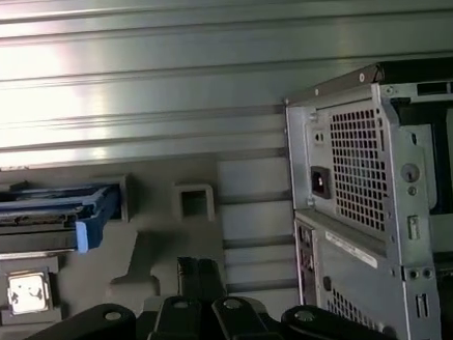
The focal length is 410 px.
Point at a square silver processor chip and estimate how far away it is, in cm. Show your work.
Position in the image: (27, 285)
Edges: (7, 294), (48, 289)
Apparent size = √((48 − 7)² + (294 − 289)²) = 41 px
Real size ≈ 3.5 cm
Depth = focal length × real size ÷ apparent size = 410 × 3.5 ÷ 41 = 35.0 cm
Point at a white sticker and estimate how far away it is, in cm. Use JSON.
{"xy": [342, 244], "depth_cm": 26.5}
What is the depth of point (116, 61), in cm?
37.8
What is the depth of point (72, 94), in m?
0.376
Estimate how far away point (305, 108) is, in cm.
35.6
